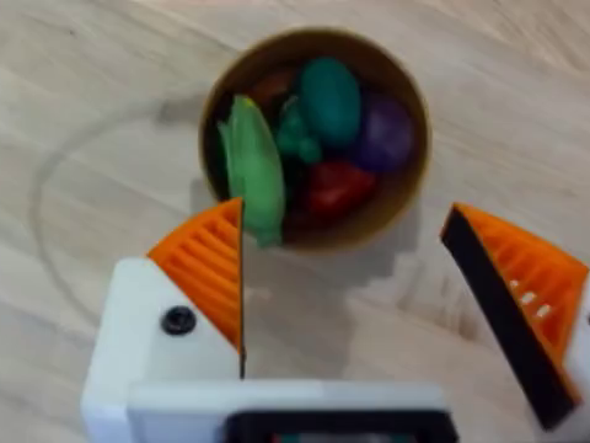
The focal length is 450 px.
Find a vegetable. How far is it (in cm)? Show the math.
Location: (253, 169)
Endpoints: (241, 95), (267, 246)
Span in the image = √((267 − 241)² + (246 − 95)²) = 153 px
Actual span ≈ 10.4 cm
Depth = focal length × actual span ÷ span in the image = 450 × 10.4 ÷ 153 = 30.6 cm
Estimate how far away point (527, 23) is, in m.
0.375
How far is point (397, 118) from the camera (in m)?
0.295
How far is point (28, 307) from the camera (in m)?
0.386
